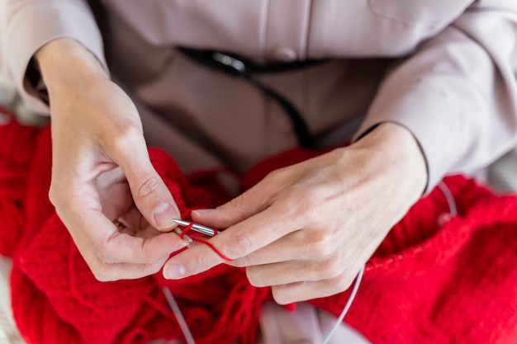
(1) I'm about to grab the black strap at (249,73). How wide is it? Reply in plain English.
Solution: 0.023 m wide.
(2) What is the distance between the camera and the black strap at (249,73)? Reply in plain English.
Solution: The camera is 0.650 m from the black strap at (249,73).
